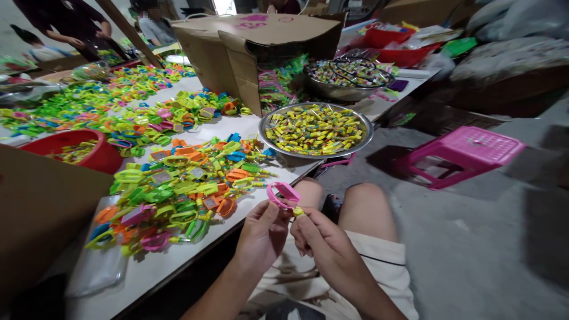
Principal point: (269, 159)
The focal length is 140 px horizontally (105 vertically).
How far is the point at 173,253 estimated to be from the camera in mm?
325

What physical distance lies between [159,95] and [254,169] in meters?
1.06

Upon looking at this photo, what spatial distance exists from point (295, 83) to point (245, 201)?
74.3 centimetres

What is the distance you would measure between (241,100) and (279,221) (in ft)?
2.25

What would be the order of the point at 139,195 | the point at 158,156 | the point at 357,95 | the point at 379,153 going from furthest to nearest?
the point at 379,153
the point at 357,95
the point at 158,156
the point at 139,195

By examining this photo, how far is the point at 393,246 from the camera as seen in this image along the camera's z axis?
29.7 cm

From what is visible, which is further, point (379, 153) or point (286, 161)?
point (379, 153)

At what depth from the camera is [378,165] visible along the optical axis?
1059 millimetres

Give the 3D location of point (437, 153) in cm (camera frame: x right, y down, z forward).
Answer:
(92.8, -4.6, 76.5)

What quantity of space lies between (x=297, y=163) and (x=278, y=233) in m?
0.27

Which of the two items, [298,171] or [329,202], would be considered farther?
[329,202]

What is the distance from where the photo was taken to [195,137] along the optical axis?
605 mm

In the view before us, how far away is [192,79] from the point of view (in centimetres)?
109.7

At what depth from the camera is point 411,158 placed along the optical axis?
2.780 ft

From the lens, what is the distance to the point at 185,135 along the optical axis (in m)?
0.62

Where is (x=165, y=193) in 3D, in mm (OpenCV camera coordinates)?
(-259, 110, 345)

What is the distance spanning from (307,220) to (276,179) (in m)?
0.24

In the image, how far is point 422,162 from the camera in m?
1.05

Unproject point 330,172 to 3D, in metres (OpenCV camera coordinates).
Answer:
(0.449, 0.125, 1.021)

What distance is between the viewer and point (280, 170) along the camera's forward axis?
1.443 ft

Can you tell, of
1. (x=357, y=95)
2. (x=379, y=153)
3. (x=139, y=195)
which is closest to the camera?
(x=139, y=195)

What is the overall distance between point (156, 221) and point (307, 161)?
0.45 meters

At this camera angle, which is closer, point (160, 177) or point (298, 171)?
point (160, 177)
